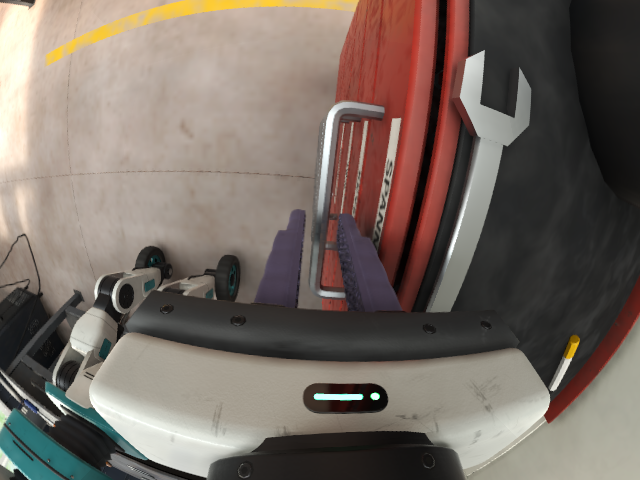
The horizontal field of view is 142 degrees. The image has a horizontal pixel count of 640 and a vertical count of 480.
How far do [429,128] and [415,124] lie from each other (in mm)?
100

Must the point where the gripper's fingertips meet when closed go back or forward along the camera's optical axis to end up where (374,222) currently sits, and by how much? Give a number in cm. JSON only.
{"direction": "back", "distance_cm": 2.9}

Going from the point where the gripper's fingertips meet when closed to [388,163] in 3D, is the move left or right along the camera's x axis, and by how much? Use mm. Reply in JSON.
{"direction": "right", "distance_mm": 41}

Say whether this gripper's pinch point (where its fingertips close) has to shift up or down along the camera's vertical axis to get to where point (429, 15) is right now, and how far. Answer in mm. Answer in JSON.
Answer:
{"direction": "up", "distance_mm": 112}

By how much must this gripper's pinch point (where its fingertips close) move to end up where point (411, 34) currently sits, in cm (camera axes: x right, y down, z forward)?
(5.0, -10.3, -10.3)

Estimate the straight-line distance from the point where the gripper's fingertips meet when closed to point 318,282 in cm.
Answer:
5.3

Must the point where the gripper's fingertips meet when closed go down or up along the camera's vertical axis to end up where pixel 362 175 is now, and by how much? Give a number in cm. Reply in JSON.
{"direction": "up", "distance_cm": 4.9}

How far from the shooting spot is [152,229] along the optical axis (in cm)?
103.6

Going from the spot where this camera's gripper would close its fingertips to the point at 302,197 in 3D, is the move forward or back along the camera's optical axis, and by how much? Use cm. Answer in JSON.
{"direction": "forward", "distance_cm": 78.1}

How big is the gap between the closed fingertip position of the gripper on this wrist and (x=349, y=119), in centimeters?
13.3

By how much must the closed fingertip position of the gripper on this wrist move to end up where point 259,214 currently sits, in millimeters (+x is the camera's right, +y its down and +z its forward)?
(-244, -91, 808)

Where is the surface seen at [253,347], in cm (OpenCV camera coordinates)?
(-1.7, 2.8, 6.2)

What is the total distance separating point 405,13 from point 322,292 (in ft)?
0.75

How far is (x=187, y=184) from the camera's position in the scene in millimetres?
954

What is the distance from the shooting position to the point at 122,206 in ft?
3.22

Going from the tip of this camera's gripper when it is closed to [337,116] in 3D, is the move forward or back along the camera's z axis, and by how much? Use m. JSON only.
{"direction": "back", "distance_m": 0.040}

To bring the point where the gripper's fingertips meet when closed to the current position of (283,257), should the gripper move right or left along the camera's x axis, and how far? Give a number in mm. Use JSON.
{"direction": "left", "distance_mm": 19}

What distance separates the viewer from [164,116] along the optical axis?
0.83 metres

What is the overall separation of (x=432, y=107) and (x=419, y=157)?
0.11 metres

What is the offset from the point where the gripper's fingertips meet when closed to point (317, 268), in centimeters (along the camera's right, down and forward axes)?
(-0.3, 3.6, 1.1)
